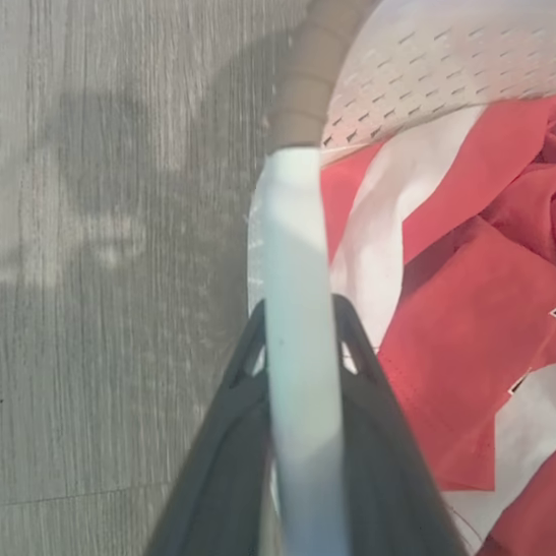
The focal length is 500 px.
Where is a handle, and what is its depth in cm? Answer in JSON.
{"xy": [302, 252], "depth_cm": 8.0}
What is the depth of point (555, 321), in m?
0.198
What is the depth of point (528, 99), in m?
0.212
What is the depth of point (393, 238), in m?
0.193
